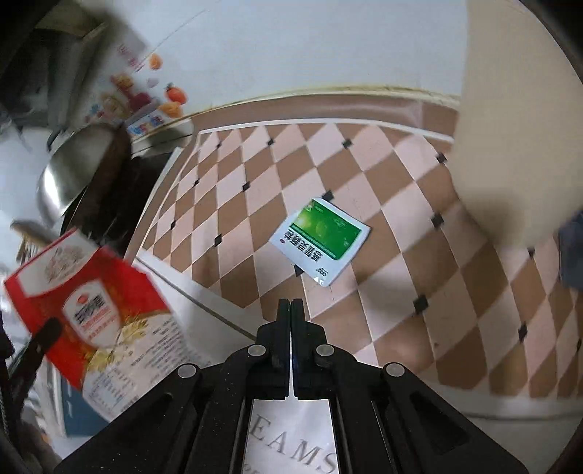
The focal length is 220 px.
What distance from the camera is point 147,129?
44.2 cm

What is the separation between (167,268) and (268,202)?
169 mm

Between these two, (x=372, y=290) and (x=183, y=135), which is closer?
(x=372, y=290)

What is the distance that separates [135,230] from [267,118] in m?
0.31

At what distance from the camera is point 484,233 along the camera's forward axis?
0.15 metres

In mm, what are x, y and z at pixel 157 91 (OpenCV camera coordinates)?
(-267, -301, 304)

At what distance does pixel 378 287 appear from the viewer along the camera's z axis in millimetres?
172

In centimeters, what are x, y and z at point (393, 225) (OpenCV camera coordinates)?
(9.1, -1.7, 18.7)

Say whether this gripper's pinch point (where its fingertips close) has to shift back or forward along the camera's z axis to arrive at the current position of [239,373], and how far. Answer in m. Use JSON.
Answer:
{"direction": "back", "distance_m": 0.065}

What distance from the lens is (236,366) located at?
2.64 inches

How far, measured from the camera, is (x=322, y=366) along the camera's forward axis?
0.07m

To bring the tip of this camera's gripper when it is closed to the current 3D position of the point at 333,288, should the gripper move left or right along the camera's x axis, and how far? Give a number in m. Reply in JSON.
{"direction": "right", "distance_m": 0.034}

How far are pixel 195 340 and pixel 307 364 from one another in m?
0.19

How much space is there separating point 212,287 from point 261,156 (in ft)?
0.59

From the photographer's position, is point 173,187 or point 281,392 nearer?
point 281,392

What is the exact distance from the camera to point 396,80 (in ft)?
0.61

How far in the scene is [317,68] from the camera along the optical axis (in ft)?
0.69

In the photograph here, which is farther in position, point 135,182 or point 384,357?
point 135,182

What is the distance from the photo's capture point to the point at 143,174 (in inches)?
16.36

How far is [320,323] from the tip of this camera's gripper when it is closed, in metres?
0.06

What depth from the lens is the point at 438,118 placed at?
0.610ft

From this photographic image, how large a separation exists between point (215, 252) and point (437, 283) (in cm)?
23.0

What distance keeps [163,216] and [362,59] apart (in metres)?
0.36

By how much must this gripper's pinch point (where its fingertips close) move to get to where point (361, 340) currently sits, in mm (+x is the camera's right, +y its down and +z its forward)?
(54, 40, 32)

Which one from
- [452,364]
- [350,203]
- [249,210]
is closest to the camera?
[452,364]

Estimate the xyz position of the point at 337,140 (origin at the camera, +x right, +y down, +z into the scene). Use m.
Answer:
(0.054, -0.124, 0.245)

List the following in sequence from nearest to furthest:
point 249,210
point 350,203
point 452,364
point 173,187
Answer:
point 452,364, point 350,203, point 249,210, point 173,187
